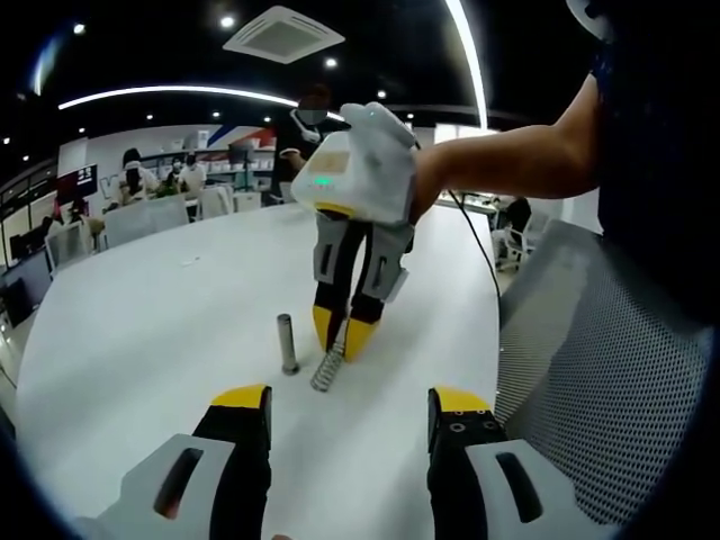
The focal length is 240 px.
### which is deeper the spot at pixel 322,379 or the spot at pixel 290,93
The spot at pixel 290,93.

### Find the difference in distance from the camera, the spot at pixel 300,212 versus the spot at pixel 362,385. Give it in millimetres. Roughly is fine.
About 915 millimetres.

### Please compute the straight-line distance between the spot at pixel 390,199 and the spot at pixel 465,433. Give it in millimetres. Roughly is fine.
approx 131 millimetres

